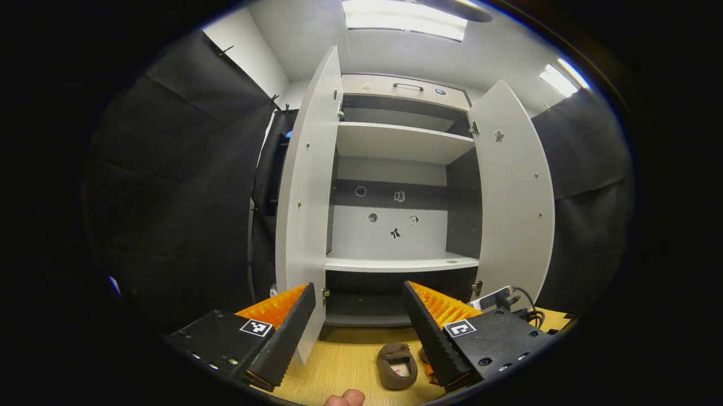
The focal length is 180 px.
Input: camera-to-point x=378, y=182 minus camera-to-point x=455, y=230?
Output: ~128 mm
Input: What's the spatial distance between point x=427, y=242 and point x=455, y=230?
Output: ~151 mm
Input: Between point x=286, y=260 and point x=466, y=131, which is nearer the lens?
Output: point x=286, y=260
Input: Point x=373, y=140: less than 300 mm from camera? (Y/N)
Output: N
Input: How far off is point x=427, y=242 from whoever took this picture?
Output: ~734 mm
